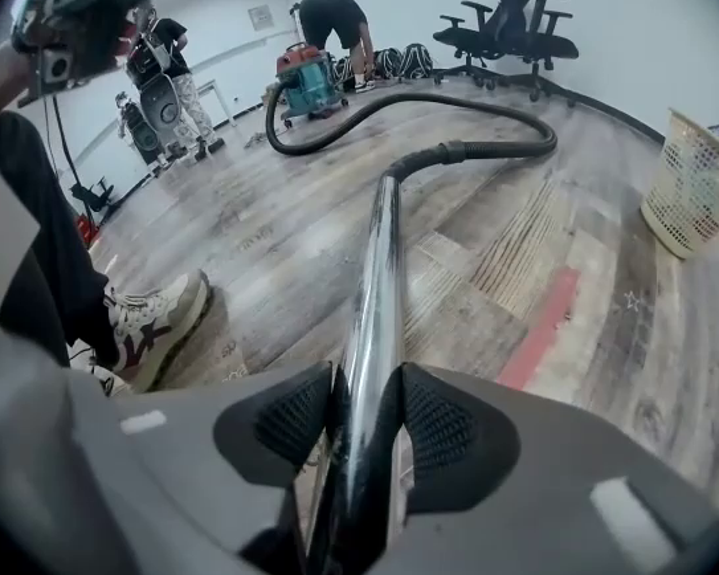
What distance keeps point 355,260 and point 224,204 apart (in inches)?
21.67

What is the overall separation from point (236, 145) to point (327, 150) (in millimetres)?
1078

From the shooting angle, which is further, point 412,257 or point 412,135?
point 412,135

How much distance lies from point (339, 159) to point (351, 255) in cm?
38.4

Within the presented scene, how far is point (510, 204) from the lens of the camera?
28.1 cm

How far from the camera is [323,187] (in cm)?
44.2

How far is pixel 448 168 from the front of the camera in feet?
1.224

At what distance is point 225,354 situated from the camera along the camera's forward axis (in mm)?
271

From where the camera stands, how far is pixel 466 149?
1.003ft

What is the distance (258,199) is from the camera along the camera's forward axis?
19.67 inches

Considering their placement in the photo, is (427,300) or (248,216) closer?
(427,300)

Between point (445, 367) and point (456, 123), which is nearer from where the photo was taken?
point (445, 367)

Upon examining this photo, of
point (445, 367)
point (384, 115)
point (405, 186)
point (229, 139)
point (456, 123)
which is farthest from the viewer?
point (229, 139)

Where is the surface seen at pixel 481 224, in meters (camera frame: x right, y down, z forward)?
(0.193, -0.097, 0.275)

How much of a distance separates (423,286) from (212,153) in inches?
79.30

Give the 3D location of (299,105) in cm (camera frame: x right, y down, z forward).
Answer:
(-35.1, -100.6, 84.0)

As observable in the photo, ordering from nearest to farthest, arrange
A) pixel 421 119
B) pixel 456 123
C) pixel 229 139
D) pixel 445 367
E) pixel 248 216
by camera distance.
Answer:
1. pixel 445 367
2. pixel 248 216
3. pixel 456 123
4. pixel 421 119
5. pixel 229 139

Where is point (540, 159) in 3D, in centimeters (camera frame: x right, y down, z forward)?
(46.2, -31.7, 33.3)

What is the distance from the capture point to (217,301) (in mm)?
332

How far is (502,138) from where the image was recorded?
41.9cm

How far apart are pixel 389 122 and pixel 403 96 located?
116 mm

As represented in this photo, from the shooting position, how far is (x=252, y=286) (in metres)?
0.328

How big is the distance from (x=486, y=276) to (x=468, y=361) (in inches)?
4.45
